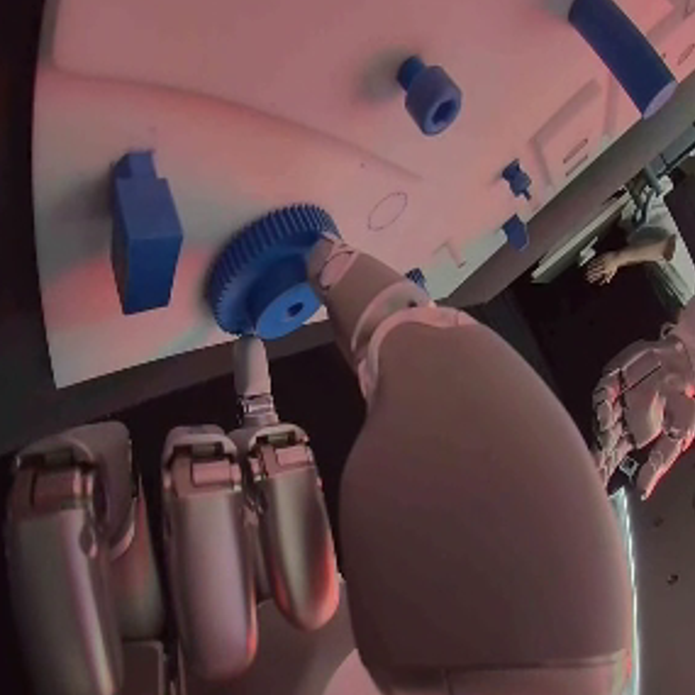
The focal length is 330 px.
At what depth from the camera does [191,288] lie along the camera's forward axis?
12.8 centimetres

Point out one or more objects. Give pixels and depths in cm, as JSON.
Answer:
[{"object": "blue gear", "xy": [269, 267], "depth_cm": 12.5}]

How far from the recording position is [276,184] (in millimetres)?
110

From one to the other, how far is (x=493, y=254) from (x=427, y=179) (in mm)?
253

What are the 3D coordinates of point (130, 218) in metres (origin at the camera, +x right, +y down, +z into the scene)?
(-0.047, -0.024, 0.062)

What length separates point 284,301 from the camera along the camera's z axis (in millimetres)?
131

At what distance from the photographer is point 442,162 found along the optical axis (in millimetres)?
152

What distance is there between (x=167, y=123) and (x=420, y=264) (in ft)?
0.719

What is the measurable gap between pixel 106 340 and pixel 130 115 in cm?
8.5

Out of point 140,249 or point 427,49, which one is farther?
point 427,49

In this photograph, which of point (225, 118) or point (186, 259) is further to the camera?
point (186, 259)

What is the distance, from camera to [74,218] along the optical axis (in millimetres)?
69

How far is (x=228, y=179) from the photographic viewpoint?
3.77 inches

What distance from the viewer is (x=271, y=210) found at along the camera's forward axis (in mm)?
120

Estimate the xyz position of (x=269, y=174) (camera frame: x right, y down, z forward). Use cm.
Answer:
(-2.6, -4.7, 10.5)

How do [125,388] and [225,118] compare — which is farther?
[125,388]

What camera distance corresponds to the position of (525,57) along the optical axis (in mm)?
111
